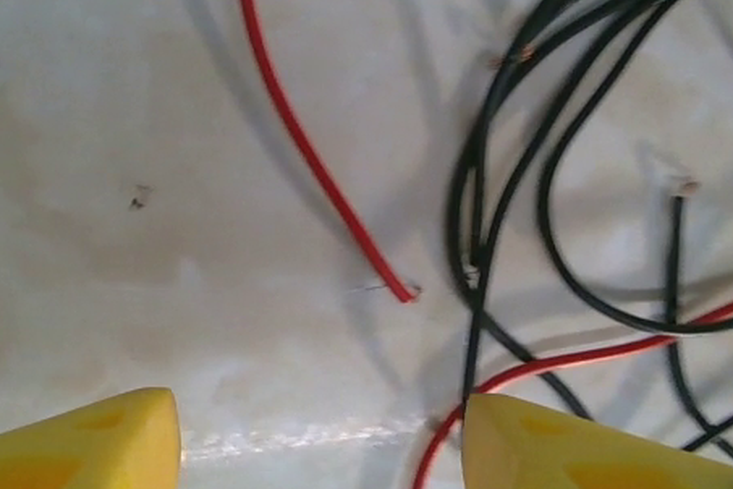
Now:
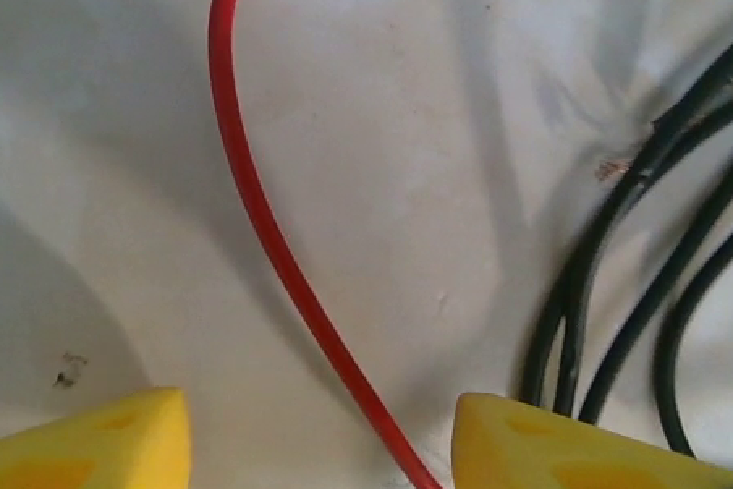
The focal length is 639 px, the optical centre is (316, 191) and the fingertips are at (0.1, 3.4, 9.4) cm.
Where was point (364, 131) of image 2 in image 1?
[335, 37]
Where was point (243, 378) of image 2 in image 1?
[259, 205]
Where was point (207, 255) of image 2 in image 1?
[234, 118]
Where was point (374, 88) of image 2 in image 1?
[340, 8]
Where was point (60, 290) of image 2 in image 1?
[135, 139]
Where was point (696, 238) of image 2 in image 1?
[552, 119]
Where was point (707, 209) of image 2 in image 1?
[560, 98]
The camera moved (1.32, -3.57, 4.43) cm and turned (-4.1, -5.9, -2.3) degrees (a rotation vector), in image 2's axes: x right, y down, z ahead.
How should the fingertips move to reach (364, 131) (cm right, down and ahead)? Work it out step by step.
Match in image 1: (335, 37)
Lens distortion: small
Without the rotation = (335, 37) rotated by (4.1, 5.9, 2.3) degrees = (410, -12)
Shift in y = -12 - 131 = -143 px
Pixels from centre = -12 - 191 = -203 px
Depth = (focal length * move down - pixels from centre * move ahead) / shift = (639 * (-3.57) - (-203) * 4.43) / (-143) = (-2281.23 - (-899.29)) / (-143) = -1381.94 / (-143) = 9.7 cm
Right of the camera = (x - centre x) * depth / focal length = (364 - 316) * 9.7 / 639 = 0.7 cm
Down from the camera = (y - centre y) * depth / focal length = (131 - 191) * 9.7 / 639 = -0.9 cm
Offset = (right, down, depth) - fingertips = (0.7, -0.9, 9.7) - (0.1, 3.4, 9.4) = (0.6, -4.3, 0.3) cm
Would closing now pinch that exact spot? no
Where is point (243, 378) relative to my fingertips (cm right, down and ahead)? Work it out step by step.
Match in image 1: (259, 205)
Lens distortion: small
Without the rotation = (259, 205) rotated by (4.1, 5.9, 2.3) degrees = (325, 158)
Shift in y = 158 - 378 = -220 px
Pixels from centre = 158 - 191 = -33 px
Depth = (focal length * move down - pixels from centre * move ahead) / shift = (639 * (-3.57) - (-33) * 4.43) / (-220) = (-2281.23 - (-146.19)) / (-220) = -2135.04 / (-220) = 9.7 cm
Right of the camera = (x - centre x) * depth / focal length = (243 - 316) * 9.7 / 639 = -1.1 cm
Down from the camera = (y - centre y) * depth / focal length = (378 - 191) * 9.7 / 639 = 2.8 cm
Offset = (right, down, depth) - fingertips = (-1.1, 2.8, 9.7) - (0.1, 3.4, 9.4) = (-1.2, -0.6, 0.3) cm
Would closing now pinch that exact spot? maybe
